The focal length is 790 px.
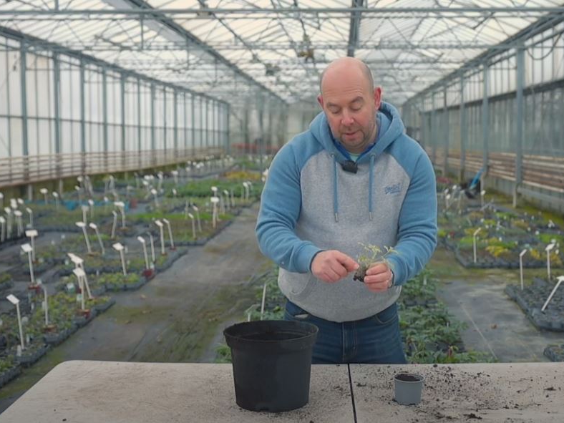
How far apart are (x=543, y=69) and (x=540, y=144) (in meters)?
1.84

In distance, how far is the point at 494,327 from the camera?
7.09 meters

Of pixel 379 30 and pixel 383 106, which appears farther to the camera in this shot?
pixel 379 30

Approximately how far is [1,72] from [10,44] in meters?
1.01

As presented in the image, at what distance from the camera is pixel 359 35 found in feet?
73.4

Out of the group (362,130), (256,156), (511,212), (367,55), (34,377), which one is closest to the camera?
(362,130)

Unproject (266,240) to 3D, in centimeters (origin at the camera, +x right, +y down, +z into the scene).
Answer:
(-5, 9, 257)

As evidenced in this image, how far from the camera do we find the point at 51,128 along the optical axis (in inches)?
874

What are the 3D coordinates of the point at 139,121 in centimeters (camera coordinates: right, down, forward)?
(-554, -353, 3149)

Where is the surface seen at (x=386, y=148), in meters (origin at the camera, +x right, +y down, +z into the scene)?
(0.35, -0.21, 2.67)

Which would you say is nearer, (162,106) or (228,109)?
(162,106)

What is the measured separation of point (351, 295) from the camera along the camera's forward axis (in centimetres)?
272

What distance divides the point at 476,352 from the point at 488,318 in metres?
1.75

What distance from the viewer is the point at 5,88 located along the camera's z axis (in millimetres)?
19115

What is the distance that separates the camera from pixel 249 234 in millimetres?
13994

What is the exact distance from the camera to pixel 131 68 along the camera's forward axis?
28.2m

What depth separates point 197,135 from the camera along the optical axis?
43.4 metres

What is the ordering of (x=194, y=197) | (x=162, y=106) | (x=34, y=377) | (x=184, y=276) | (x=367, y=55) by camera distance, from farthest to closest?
(x=162, y=106) > (x=367, y=55) > (x=194, y=197) > (x=184, y=276) > (x=34, y=377)

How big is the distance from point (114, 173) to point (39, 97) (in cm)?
709

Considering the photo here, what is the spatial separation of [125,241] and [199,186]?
890cm

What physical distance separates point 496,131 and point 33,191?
13183 millimetres

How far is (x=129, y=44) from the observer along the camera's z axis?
23.1 metres

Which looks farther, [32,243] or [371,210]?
[32,243]
